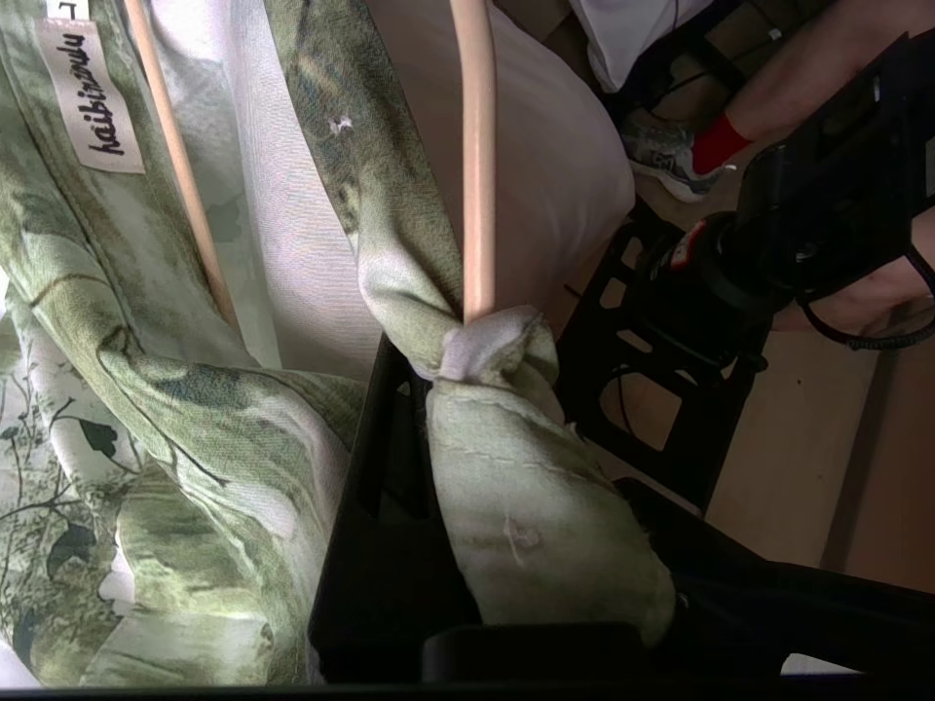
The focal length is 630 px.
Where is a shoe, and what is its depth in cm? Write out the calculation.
Location: (657, 144)
Edge pixels: (623, 127), (713, 184)
Apparent size = sqrt((713 - 623)^2 + (184 - 127)^2) = 107 px
Real size: about 22.7 cm
Depth = focal length * real size / apparent size = 630 * 22.7 / 107 = 133.7 cm
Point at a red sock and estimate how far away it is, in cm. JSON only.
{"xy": [718, 142], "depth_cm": 125.8}
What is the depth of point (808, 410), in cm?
136.6
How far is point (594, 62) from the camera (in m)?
1.154
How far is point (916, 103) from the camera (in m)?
0.303
